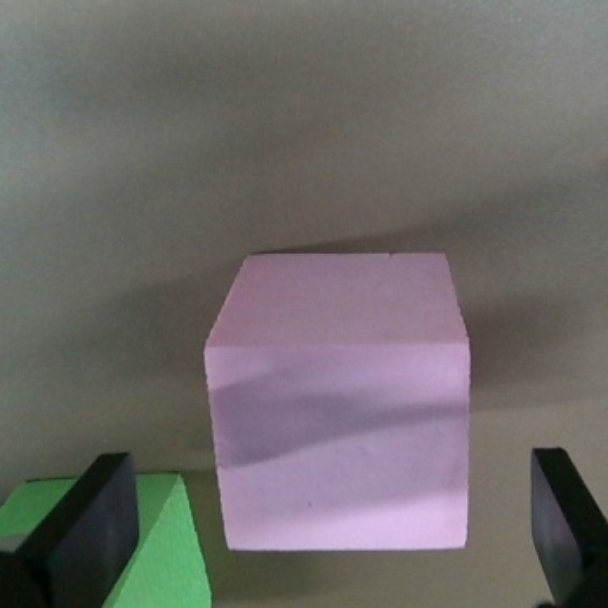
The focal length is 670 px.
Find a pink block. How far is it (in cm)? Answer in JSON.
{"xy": [339, 395], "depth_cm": 15.9}
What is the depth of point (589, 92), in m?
0.192
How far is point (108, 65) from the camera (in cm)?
19.2
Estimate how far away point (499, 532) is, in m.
0.242
